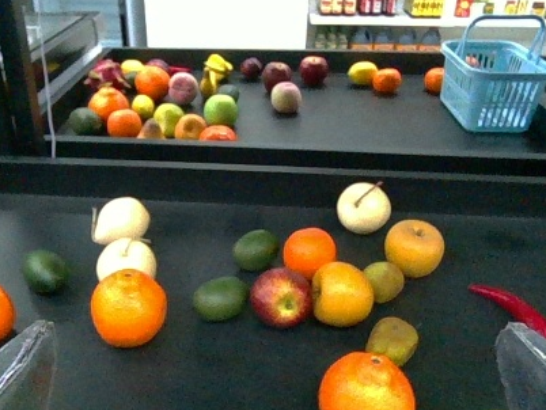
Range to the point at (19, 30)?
Somewhere near 94.4 cm.

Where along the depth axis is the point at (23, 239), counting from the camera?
Roughly 89.0 cm from the viewpoint.

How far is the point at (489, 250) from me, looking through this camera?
About 91.8 cm from the camera.

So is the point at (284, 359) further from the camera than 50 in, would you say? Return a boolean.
false

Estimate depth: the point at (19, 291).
Close to 77.1 cm.

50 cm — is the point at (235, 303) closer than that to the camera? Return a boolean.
false

